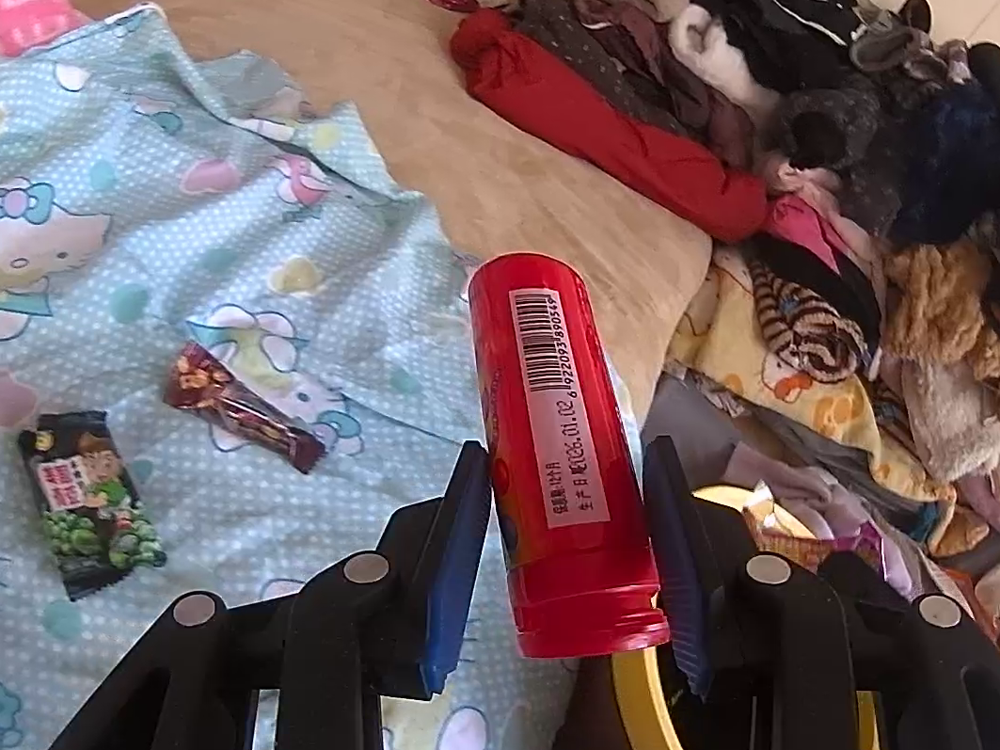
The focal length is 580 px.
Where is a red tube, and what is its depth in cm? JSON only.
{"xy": [584, 581], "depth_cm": 9.9}
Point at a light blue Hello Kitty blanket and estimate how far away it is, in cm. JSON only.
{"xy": [77, 275], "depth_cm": 20.8}
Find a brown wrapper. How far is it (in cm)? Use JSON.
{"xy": [202, 385], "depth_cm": 23.1}
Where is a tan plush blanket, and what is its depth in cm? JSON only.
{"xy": [349, 33], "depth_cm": 66.1}
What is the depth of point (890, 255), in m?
0.81
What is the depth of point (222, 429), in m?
0.23
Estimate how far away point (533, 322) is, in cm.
13.1
